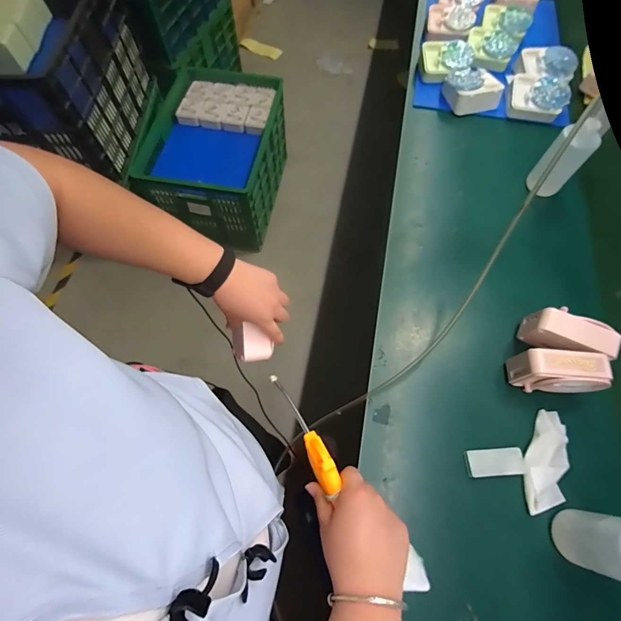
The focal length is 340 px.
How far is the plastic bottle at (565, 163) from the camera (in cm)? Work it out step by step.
Endpoints: (595, 118), (529, 189)
True span: about 21.1 cm
Apparent span = sqrt((595 - 529)^2 + (189 - 118)^2) = 97 px
Distance from the camera = focal length * true span / apparent span = 340 * 21.1 / 97 = 74.0 cm
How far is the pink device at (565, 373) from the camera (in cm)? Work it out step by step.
Endpoints: (506, 371), (612, 371)
True span: about 18.5 cm
Apparent span = 612 - 506 = 106 px
Distance from the camera = focal length * true span / apparent span = 340 * 18.5 / 106 = 59.3 cm
